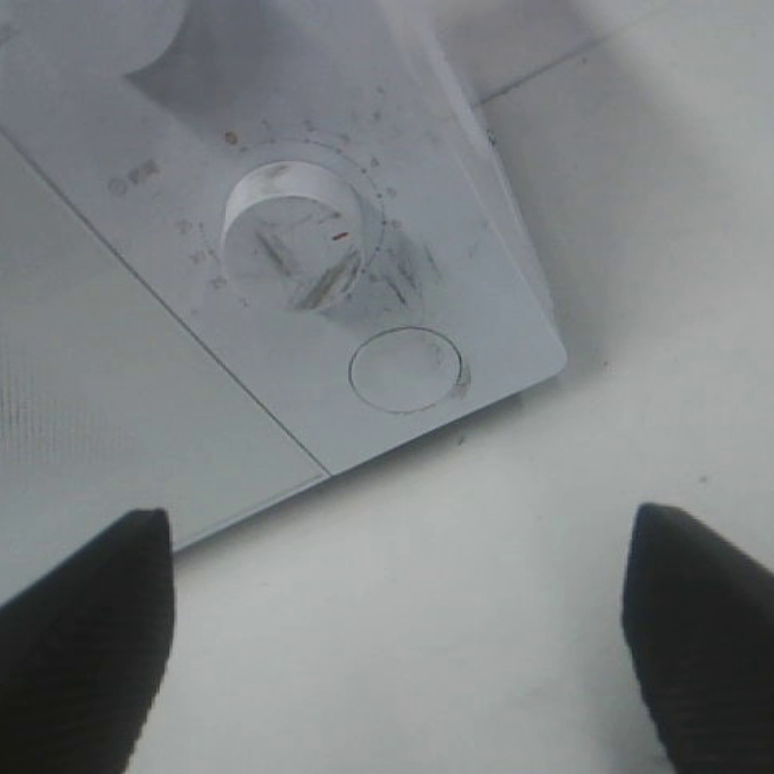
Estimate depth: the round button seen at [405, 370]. Roughly 10.0 in.
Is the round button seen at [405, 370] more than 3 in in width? Nope.
